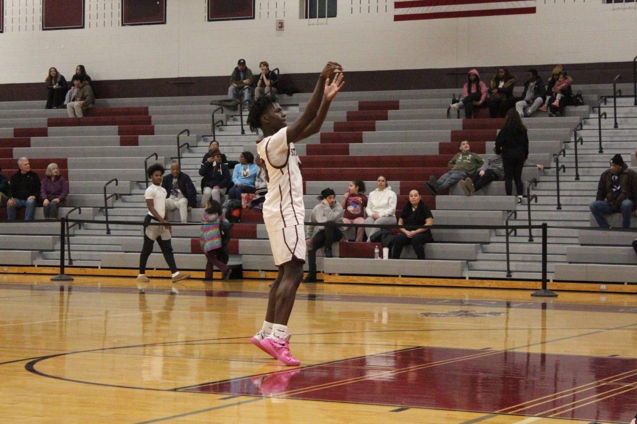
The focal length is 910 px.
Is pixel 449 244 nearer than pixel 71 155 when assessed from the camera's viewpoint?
Yes

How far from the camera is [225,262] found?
51.3 ft

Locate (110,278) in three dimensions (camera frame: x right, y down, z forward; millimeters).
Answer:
(-3634, 1162, 15945)

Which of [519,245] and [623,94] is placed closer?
[519,245]

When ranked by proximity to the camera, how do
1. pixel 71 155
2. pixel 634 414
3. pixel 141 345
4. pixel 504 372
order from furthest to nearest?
pixel 71 155, pixel 141 345, pixel 504 372, pixel 634 414

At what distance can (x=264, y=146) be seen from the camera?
21.5 feet

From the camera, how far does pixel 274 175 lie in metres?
6.64

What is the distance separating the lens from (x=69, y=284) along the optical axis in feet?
47.1

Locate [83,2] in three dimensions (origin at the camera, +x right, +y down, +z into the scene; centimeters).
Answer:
(-637, -568, 2481)

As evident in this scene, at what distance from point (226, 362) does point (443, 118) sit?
13.7 meters

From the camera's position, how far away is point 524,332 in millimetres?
8359

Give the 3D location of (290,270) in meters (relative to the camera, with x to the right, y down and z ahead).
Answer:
(-0.20, 0.43, 6.66)

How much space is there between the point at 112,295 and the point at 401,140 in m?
8.30

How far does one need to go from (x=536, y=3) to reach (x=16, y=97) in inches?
557

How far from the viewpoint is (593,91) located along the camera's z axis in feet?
63.7

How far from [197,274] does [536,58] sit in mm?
9380

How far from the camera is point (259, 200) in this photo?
16750 millimetres

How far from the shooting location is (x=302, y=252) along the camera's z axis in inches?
262

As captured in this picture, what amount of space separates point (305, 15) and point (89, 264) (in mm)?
9023

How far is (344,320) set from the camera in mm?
9336

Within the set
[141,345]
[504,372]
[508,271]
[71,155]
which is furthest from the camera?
[71,155]

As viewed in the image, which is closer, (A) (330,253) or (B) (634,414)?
(B) (634,414)

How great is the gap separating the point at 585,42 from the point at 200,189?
8967 mm
